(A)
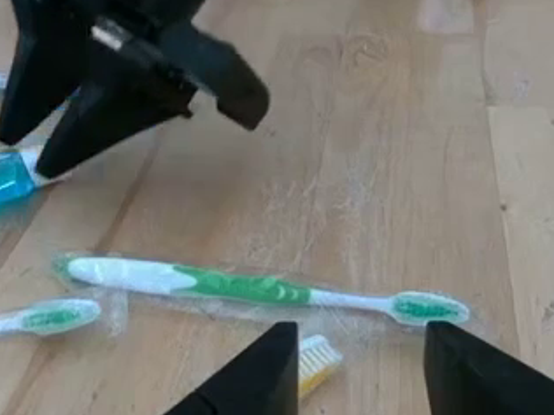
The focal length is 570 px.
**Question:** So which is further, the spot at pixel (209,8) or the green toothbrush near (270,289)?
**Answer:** spot at pixel (209,8)

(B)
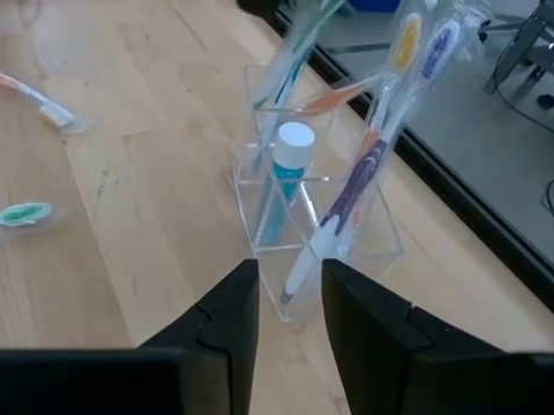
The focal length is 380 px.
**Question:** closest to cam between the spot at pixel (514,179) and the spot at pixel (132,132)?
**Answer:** spot at pixel (132,132)

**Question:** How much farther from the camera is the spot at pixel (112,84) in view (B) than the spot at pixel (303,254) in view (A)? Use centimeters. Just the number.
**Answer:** 10.1

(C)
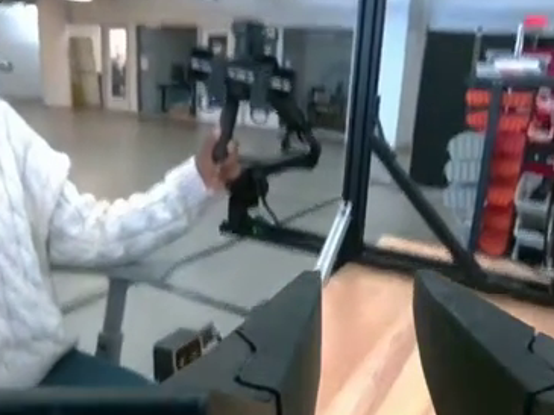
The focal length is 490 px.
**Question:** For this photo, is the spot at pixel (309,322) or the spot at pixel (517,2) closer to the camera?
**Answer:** spot at pixel (309,322)

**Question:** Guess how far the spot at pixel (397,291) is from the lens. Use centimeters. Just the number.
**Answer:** 76.3

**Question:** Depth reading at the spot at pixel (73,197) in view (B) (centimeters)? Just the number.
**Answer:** 27.1

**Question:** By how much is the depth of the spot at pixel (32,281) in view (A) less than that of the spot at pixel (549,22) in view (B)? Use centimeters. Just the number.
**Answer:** 186.4

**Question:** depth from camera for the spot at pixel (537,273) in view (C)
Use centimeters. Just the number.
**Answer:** 78.6

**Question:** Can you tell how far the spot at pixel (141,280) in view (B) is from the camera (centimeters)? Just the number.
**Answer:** 24.4

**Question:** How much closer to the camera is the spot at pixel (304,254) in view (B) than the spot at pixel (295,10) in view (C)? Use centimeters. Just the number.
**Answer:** 456.3

